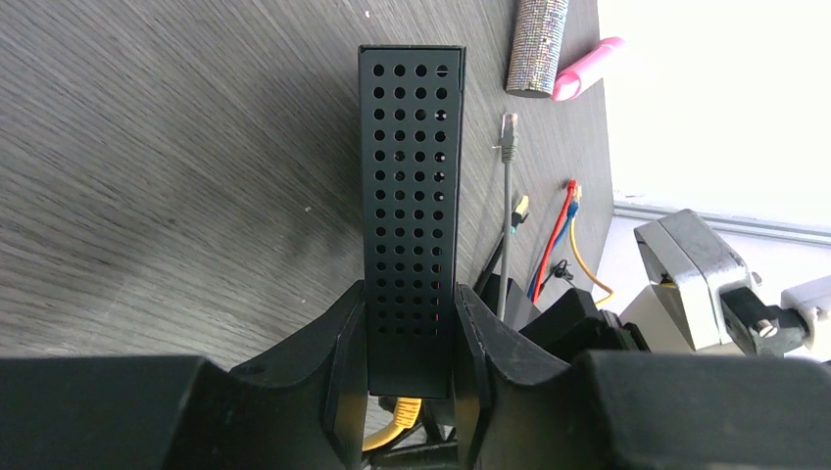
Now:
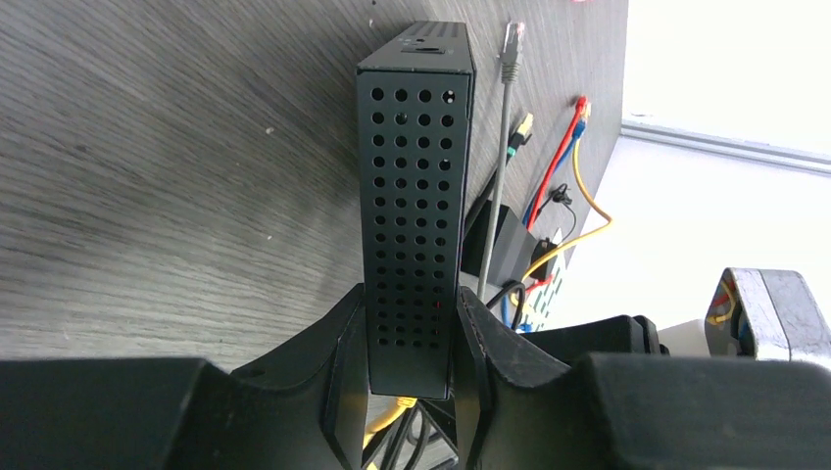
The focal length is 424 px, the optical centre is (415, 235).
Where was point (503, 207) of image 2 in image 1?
[509, 280]
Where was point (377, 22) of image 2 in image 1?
hidden
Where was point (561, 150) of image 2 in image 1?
[557, 228]
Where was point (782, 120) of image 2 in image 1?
[763, 196]
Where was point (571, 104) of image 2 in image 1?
[563, 187]
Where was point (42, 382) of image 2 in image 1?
on the gripper
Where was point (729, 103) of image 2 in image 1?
[711, 182]
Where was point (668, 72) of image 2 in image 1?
[650, 157]
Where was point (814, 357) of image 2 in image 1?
hidden
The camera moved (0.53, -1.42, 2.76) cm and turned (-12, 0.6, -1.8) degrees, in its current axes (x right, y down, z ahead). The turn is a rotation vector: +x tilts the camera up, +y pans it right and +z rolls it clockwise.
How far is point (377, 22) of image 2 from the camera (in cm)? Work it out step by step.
In image 1: hidden, so can't triangulate
Estimated depth ≈ 19.8 cm
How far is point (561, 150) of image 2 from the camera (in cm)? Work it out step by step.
In image 1: (557, 228)
Lens distortion: small
Without the rotation = (557, 228) rotated by (12, -0.6, 1.8) degrees = (557, 142)
Disparity in y = 142 - 150 = -8 px, too small to triangulate
Estimated depth ≈ 49.6 cm
